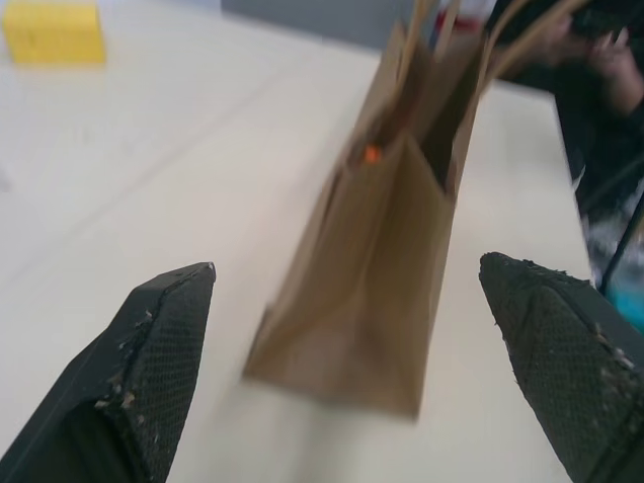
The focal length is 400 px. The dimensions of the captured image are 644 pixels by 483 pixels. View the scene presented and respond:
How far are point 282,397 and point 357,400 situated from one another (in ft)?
0.137

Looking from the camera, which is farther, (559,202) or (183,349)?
(559,202)

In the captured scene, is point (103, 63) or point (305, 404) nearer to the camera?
point (305, 404)

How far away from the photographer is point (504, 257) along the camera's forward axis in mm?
94

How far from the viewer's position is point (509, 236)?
0.355 m

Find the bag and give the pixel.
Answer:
(374, 271)

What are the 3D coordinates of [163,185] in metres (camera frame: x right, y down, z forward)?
(-0.135, -0.048, 0.341)

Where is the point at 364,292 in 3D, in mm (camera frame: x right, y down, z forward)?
(26, 31, 245)

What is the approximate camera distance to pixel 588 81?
0.918 metres

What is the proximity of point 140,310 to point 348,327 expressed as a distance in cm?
18.9

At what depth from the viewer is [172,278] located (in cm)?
8.4

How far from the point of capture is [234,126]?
430 millimetres

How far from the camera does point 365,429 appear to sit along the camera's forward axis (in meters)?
0.209

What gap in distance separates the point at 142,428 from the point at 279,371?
168 millimetres

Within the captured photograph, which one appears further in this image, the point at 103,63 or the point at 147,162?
the point at 103,63

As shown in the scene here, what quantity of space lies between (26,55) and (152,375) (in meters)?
0.574

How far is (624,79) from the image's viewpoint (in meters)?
0.911

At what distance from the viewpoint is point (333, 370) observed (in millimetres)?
230
